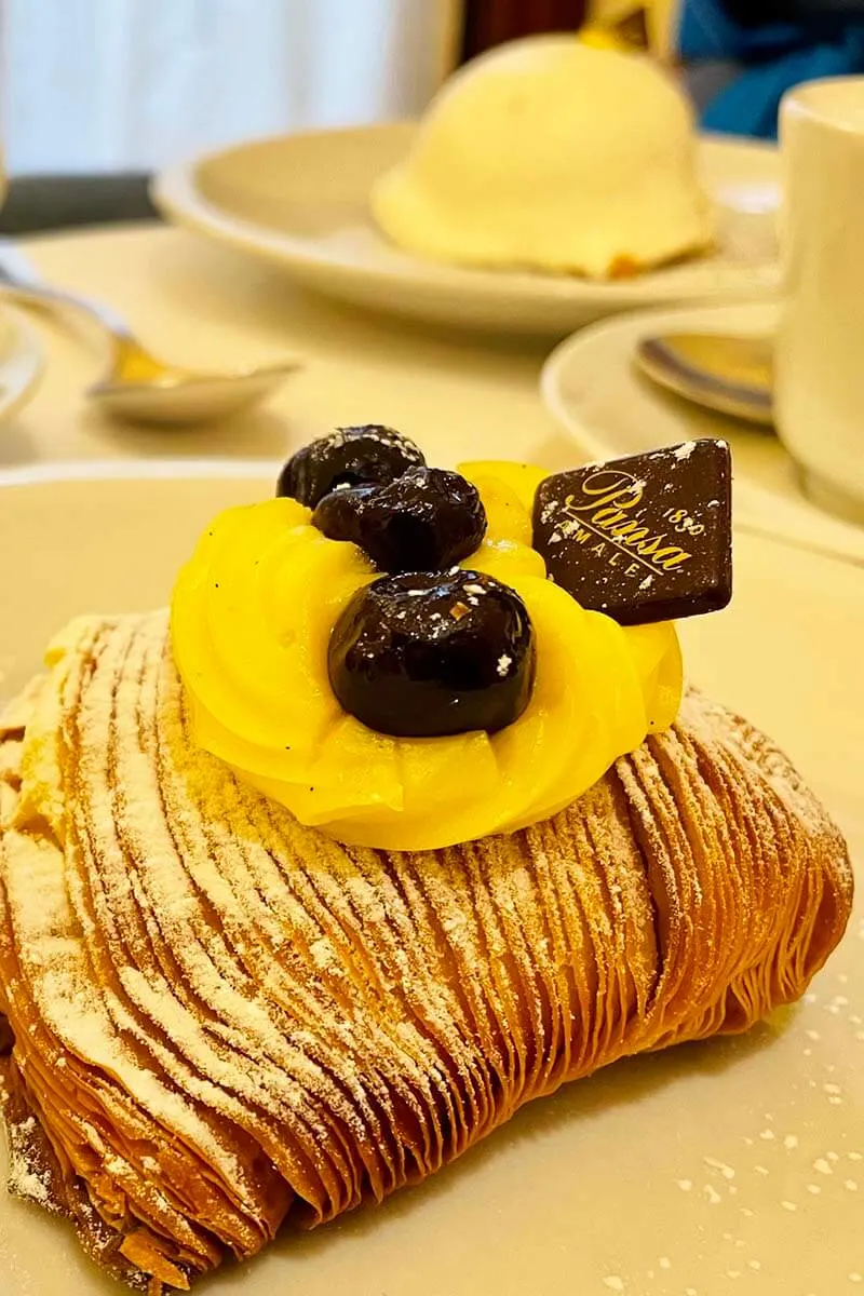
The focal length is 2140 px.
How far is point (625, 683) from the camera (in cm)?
33.7
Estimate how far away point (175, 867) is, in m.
0.336
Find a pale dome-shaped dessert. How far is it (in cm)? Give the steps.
Pixel: (551, 164)
Edges: (375, 186), (693, 157)
Size in pixels = √((693 - 375)² + (186 - 157)²) = 319 px
True size ≈ 8.8 cm
Distance = focal length · true size / size in pixels = 2140 · 8.8 / 319 = 59.0 cm
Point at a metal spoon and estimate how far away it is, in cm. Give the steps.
Pixel: (714, 370)
Edges: (636, 348), (771, 389)
Size in pixels = √((771 - 636)² + (389 - 348)²) = 141 px
True size ≈ 3.3 cm
Distance = focal length · true size / size in pixels = 2140 · 3.3 / 141 = 50.1 cm
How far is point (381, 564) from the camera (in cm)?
34.2
